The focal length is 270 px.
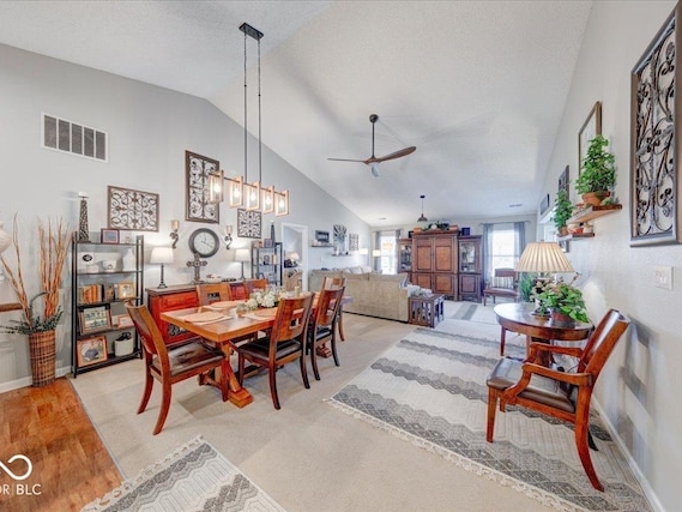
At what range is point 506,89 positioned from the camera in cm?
356

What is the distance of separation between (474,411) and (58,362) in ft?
13.9

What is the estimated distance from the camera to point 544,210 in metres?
5.36

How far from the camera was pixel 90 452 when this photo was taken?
5.70ft

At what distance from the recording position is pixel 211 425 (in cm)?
203

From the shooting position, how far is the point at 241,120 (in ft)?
15.5

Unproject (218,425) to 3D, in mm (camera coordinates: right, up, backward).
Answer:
(-940, -1289, -2032)

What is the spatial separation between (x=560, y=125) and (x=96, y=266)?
647 cm

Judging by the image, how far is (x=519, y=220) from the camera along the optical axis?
7449mm

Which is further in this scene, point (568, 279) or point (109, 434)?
point (568, 279)

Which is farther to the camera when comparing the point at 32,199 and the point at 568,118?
the point at 568,118

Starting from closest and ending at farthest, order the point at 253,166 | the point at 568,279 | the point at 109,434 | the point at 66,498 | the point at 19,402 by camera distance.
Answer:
the point at 66,498 < the point at 109,434 < the point at 19,402 < the point at 568,279 < the point at 253,166

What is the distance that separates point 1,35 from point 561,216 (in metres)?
5.95

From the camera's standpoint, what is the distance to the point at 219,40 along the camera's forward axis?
9.67 feet

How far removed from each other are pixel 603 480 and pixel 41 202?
516cm

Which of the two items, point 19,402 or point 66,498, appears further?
point 19,402

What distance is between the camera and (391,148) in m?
5.13

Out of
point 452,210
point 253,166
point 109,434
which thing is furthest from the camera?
point 452,210

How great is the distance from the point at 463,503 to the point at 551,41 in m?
4.14

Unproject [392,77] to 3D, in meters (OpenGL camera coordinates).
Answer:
(0.66, 2.33, -3.56)

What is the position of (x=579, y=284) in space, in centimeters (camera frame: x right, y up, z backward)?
(253, -31, -300)

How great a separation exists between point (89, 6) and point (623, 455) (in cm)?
527

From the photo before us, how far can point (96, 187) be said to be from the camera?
3.14m
